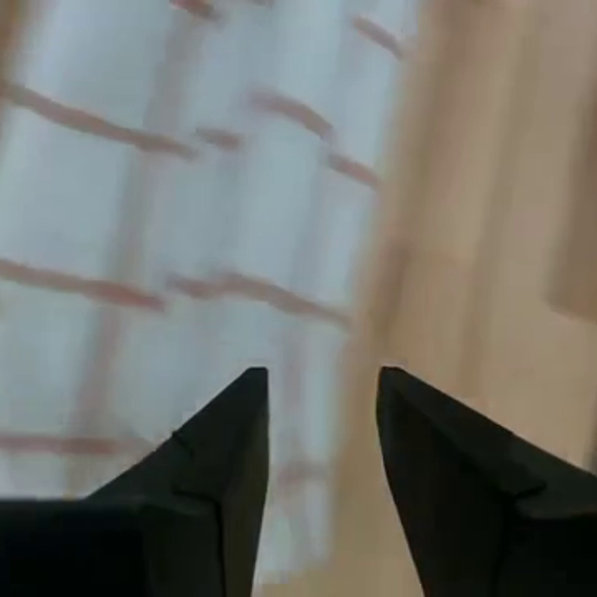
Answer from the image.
[INFO] the cloth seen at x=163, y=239 forward offset from the gripper tips along the gripper's pointing direction: 11.2 centimeters.
[INFO] wrist frame vert delta from the gripper axis to the cloth: Up by 0.7 centimeters.
[INFO] side shift to align with the cloth: Left by 5.7 centimeters.
